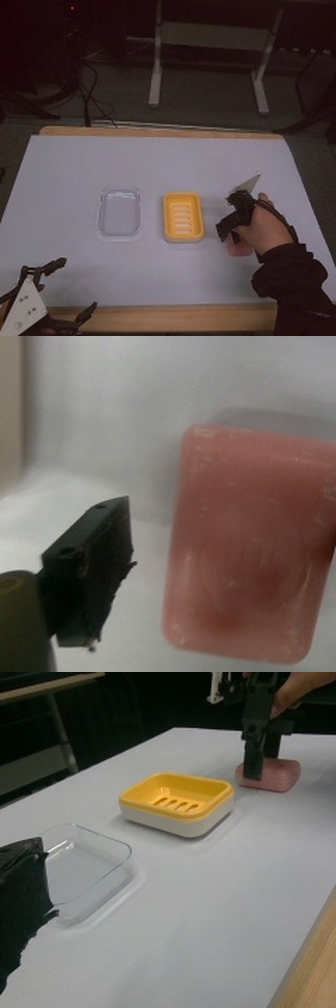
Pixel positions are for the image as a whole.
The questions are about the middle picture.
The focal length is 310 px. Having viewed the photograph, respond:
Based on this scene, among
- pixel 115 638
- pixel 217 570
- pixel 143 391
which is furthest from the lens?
pixel 115 638

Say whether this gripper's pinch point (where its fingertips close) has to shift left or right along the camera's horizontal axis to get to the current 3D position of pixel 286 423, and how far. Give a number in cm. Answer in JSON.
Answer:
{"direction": "right", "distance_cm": 2.1}

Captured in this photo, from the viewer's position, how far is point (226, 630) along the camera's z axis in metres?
0.099

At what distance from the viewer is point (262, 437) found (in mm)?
87

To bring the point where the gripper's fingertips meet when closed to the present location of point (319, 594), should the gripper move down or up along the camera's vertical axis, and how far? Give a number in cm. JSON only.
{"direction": "down", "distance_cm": 2.3}

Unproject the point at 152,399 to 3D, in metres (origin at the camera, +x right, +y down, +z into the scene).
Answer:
(-0.006, -0.039, 0.114)

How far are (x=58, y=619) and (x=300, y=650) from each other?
78 millimetres

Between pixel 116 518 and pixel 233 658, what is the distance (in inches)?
3.63

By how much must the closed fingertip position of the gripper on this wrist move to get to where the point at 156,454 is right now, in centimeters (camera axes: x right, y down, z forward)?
(-2.7, -2.6, 0.9)

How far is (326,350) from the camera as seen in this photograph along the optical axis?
0.331 feet

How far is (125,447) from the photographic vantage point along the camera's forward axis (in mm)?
120

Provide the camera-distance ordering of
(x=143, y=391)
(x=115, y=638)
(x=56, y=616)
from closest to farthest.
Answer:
(x=56, y=616) → (x=143, y=391) → (x=115, y=638)

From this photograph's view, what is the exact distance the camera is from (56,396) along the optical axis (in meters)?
0.119

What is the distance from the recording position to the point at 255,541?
8.9 cm

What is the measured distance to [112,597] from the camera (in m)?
0.085

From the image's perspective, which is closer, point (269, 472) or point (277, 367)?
point (269, 472)

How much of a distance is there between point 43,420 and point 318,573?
0.113 m

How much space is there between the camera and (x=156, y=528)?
12.6 centimetres

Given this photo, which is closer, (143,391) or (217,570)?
(217,570)

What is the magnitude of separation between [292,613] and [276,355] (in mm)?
89

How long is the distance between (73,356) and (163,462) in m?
0.050

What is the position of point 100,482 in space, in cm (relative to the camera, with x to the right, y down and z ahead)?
(-2.6, -0.9, 12.5)

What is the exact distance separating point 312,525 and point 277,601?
0.088 ft

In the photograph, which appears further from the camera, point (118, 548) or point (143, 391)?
point (143, 391)

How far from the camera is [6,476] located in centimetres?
10.9

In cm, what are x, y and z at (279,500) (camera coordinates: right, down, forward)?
(3.3, -0.1, 8.6)

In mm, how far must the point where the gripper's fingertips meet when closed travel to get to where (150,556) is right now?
39
